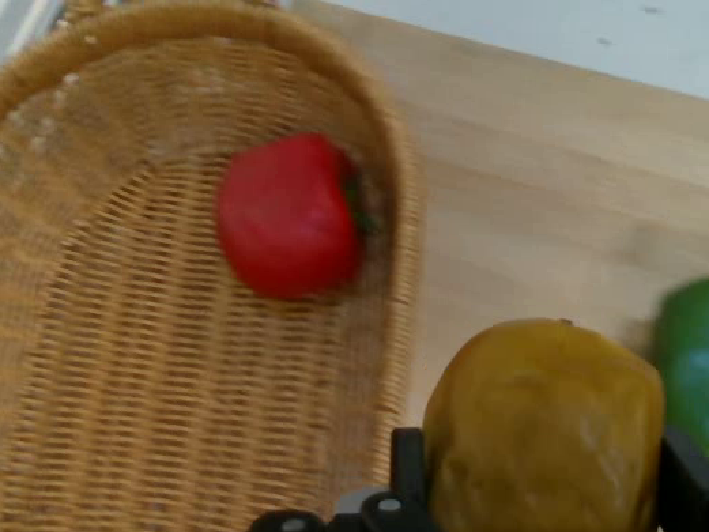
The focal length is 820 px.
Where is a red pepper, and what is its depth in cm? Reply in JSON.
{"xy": [287, 214], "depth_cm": 35.4}
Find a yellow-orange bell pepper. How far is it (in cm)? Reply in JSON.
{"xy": [545, 442], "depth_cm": 15.6}
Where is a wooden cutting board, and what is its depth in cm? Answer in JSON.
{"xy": [561, 204], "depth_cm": 40.0}
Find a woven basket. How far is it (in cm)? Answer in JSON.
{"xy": [112, 448], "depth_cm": 41.0}
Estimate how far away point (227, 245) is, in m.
0.364
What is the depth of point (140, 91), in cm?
44.1
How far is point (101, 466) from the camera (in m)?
0.409
